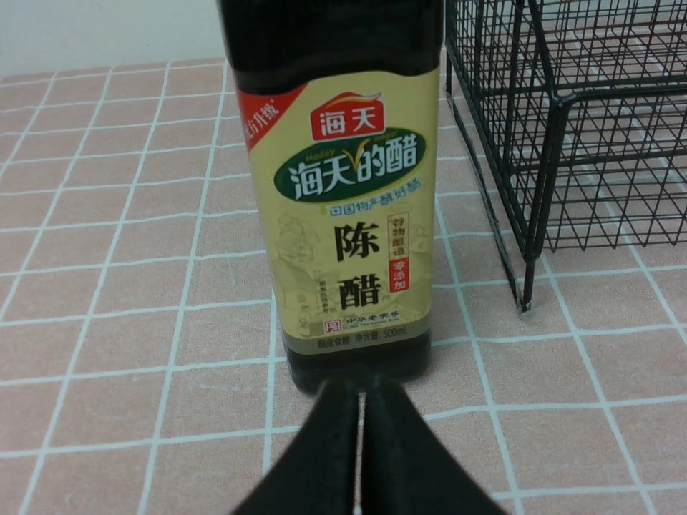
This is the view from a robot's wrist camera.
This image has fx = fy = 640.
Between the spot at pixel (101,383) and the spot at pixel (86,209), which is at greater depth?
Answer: the spot at pixel (86,209)
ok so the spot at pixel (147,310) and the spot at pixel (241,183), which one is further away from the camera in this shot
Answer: the spot at pixel (241,183)
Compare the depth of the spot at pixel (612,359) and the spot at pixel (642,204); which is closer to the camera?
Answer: the spot at pixel (612,359)
